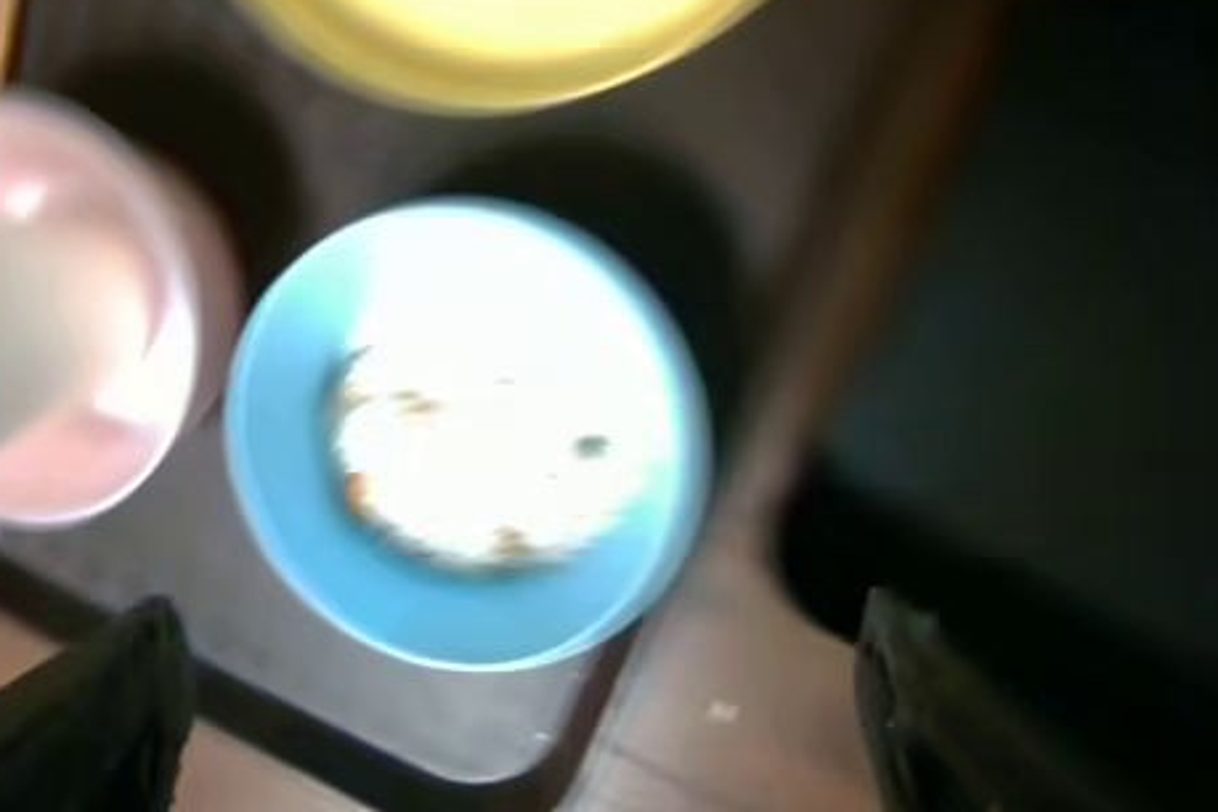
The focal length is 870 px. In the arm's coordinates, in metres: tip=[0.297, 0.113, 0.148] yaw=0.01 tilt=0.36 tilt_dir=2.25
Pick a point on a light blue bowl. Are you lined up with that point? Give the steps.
Light blue bowl: at (481, 264)
Where the gripper would land: (632, 396)
Gap right in the picture ≈ -0.042 m
Gap up in the picture ≈ 0.036 m
Picture right, in the arm's axes = (cos(yaw), sin(yaw)) = (cos(0.01), sin(0.01)) = (1.000, 0.010)
Picture up, in the arm's axes = (-sin(yaw), cos(yaw)) = (-0.010, 1.000)
Move = gap right · picture right + gap up · picture up = -0.042 · (1.000, 0.010) + 0.036 · (-0.010, 1.000) = (-0.042, 0.036) m
Target = tip + move = (0.297, 0.113) + (-0.042, 0.036) = (0.255, 0.149) m
Distance to move = √((-0.042)² + 0.036²) = 0.055 m
Lined up (within 0.02 m)? 0.055 ≥ 0.02, so no
